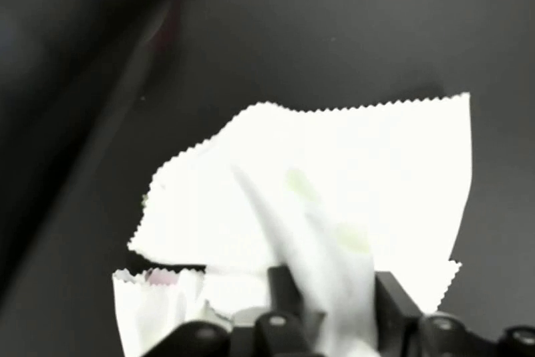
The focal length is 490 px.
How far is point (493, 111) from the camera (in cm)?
18.6
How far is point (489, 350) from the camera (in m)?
0.119
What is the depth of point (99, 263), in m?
0.211
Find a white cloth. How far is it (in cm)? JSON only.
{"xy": [324, 191], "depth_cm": 17.5}
